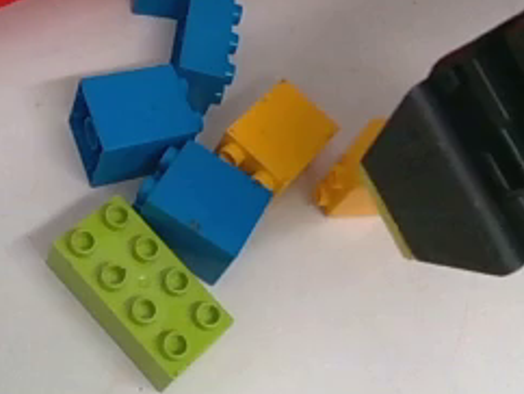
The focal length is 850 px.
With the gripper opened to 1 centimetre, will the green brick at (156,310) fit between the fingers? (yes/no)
no
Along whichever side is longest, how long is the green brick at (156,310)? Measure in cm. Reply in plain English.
It comes to about 6.1 centimetres.
